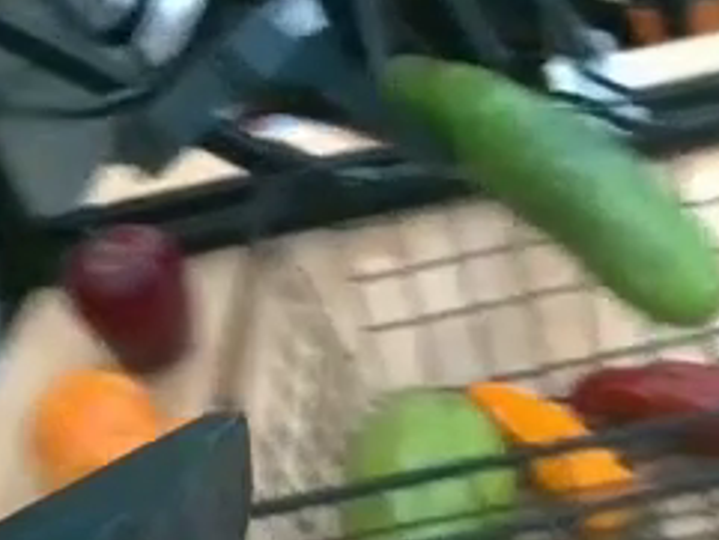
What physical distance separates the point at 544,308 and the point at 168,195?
330 millimetres

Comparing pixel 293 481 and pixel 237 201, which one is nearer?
pixel 293 481

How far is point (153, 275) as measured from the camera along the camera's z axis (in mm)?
557

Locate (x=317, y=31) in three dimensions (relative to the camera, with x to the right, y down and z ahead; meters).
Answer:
(-0.012, -0.077, 0.319)

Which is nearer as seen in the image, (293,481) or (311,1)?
(311,1)

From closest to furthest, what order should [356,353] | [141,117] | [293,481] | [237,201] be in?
[141,117] < [293,481] < [356,353] < [237,201]

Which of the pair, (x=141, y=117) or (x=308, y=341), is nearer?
(x=141, y=117)

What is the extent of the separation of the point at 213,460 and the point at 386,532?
0.264 m

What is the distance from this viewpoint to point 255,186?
28.11 inches

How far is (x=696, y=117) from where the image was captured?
0.630 meters

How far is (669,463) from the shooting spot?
1.245 feet

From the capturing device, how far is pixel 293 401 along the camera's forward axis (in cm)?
52.7

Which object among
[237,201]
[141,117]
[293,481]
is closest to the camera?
[141,117]

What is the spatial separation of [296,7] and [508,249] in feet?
0.997

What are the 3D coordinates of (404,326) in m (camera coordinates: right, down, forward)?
(0.027, 0.032, 0.555)

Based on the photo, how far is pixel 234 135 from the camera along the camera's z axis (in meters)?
0.657

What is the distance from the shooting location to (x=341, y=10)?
0.321 m

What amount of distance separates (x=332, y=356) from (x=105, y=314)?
4.93 inches

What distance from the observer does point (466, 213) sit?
64.3 centimetres

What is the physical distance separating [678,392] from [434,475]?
0.173 m

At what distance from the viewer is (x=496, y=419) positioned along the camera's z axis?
1.285 feet

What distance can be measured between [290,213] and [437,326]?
6.67 inches

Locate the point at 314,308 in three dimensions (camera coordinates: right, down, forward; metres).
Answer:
(-0.025, 0.024, 0.595)
